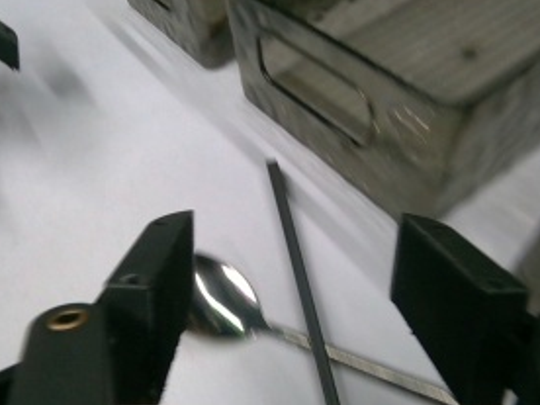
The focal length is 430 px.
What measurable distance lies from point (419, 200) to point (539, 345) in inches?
4.89

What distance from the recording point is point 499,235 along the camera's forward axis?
0.197 m

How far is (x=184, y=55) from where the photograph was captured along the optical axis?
1.056 ft

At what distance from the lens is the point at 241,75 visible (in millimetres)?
262

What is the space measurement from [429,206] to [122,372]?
0.153m

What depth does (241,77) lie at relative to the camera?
264 mm

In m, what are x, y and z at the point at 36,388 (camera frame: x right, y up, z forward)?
(-0.029, -0.023, 0.051)

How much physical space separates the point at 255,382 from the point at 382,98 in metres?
0.122

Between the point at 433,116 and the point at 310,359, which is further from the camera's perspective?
the point at 310,359

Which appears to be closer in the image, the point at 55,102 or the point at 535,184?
the point at 535,184

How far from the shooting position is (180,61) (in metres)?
0.318

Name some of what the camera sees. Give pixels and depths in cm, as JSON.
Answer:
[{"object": "stick", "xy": [302, 278], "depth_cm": 19.3}]

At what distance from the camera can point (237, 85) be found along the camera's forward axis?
290mm

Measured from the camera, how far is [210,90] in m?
0.290

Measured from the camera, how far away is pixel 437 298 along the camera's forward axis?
0.086 metres

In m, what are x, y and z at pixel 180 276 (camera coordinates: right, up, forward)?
(-0.018, -0.015, 0.087)

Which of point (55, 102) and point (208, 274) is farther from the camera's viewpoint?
point (55, 102)

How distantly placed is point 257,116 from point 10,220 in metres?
0.159
